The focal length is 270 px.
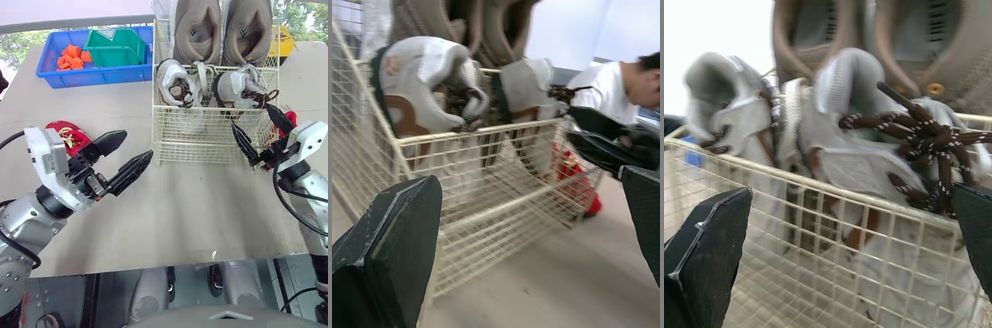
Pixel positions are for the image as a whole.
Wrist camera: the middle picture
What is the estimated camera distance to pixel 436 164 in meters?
0.23

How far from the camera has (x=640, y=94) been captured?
915mm

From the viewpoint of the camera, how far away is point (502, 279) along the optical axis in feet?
0.86

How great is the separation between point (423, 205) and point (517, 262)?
0.761ft

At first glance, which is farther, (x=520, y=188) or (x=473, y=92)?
(x=520, y=188)

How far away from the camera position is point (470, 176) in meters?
0.28

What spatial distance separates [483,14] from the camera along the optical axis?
28.1cm

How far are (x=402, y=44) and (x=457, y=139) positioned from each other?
3.32 inches

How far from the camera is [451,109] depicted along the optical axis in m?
0.23

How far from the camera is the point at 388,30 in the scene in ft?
0.75

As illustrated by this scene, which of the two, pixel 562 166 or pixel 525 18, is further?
pixel 562 166

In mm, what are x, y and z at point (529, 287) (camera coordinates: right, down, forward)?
(32, 120, 261)

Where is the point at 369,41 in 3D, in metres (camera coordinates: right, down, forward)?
(-0.112, -0.109, 0.240)

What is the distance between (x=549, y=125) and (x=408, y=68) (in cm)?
17.2

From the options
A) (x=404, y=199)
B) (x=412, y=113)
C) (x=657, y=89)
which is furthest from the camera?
(x=657, y=89)

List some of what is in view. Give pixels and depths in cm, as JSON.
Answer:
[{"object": "person", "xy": [650, 75], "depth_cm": 88.8}]

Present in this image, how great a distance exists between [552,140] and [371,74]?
209 millimetres

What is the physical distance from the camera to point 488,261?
28.1 cm
